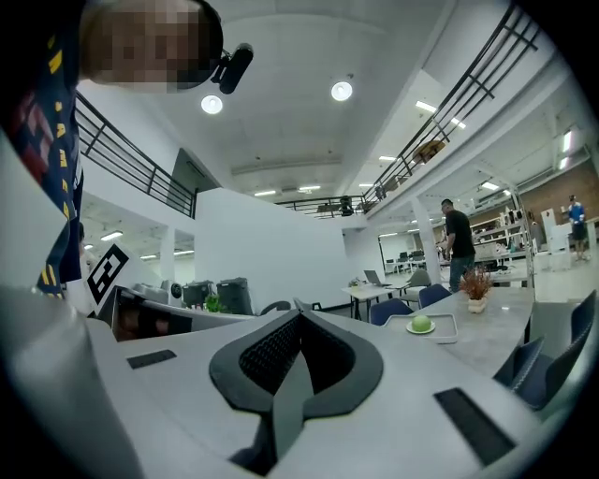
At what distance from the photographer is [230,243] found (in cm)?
320.2

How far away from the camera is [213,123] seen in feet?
10.748

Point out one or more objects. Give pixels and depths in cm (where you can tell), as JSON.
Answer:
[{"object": "person", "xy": [459, 235]}, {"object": "vegetable", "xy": [421, 323], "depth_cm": 51.9}]

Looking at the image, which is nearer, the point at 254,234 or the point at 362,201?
the point at 254,234

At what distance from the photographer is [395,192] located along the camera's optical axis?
3.409 m

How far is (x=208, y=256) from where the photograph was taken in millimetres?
3164

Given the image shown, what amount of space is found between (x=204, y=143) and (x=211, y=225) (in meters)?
3.029

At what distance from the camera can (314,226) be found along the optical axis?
136.52 inches

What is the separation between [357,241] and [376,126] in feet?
14.038

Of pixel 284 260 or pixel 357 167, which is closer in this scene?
pixel 284 260

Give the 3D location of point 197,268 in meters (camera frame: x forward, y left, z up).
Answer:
(3.115, 2.627, -0.670)

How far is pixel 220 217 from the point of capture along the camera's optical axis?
10.947 ft

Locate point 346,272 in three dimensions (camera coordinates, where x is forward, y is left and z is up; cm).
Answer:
(336.1, -117.0, -76.8)

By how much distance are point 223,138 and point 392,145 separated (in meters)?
6.198

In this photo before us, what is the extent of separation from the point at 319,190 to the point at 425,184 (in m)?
5.480

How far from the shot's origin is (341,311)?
3.121m

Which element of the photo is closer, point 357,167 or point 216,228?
point 216,228

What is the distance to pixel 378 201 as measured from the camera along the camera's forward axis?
4681 millimetres
